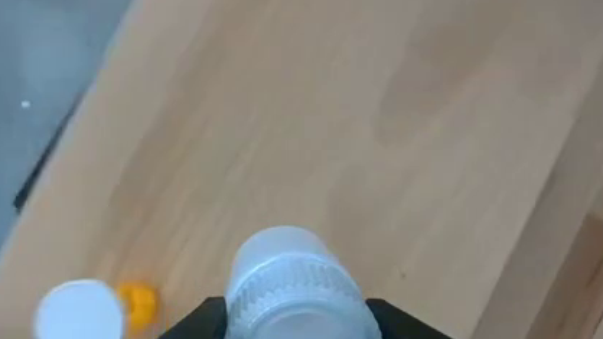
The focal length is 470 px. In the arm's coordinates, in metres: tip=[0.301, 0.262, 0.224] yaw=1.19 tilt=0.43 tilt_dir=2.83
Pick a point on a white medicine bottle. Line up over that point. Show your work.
White medicine bottle: pixel (299, 336)
Spot straight below the gripper: (304, 322)
Error right in the image ≈ -0.002 m
Error up in the image ≈ -0.001 m
Image right, in the arm's axes = (cos(yaw), sin(yaw)) = (cos(1.19), sin(1.19)) = (0.372, 0.928)
Image up, in the arm's axes = (-sin(yaw), cos(yaw)) = (-0.928, 0.372)
Move = error right × image right + error up × image up = -0.002 × (0.372, 0.928) + (-0.001) × (-0.928, 0.372) = (0.000, -0.002) m
Goal = tip + move = (0.301, 0.262) + (0.000, -0.002) = (0.301, 0.260) m
Length of the move = √(0.000² + (-0.002)²) = 0.002 m
Lined up before the move (within 0.02 m)? 0.002 < 0.02, so yes
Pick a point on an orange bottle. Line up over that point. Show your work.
Orange bottle: pixel (82, 323)
Spot straight below the gripper: (304, 322)
Error right in the image ≈ -0.064 m
Error up in the image ≈ -0.003 m
Image right, in the arm's axes = (cos(yaw), sin(yaw)) = (cos(1.19), sin(1.19)) = (0.372, 0.928)
Image up, in the arm's axes = (-sin(yaw), cos(yaw)) = (-0.928, 0.372)
Move = error right × image right + error up × image up = -0.064 × (0.372, 0.928) + (-0.003) × (-0.928, 0.372) = (-0.021, -0.061) m
Goal = tip + move = (0.301, 0.262) + (-0.021, -0.061) = (0.280, 0.201) m
Length of the move = √((-0.021)² + (-0.061)²) = 0.065 m
Lined up before the move (within 0.02 m)? 0.065 ≥ 0.02, so no
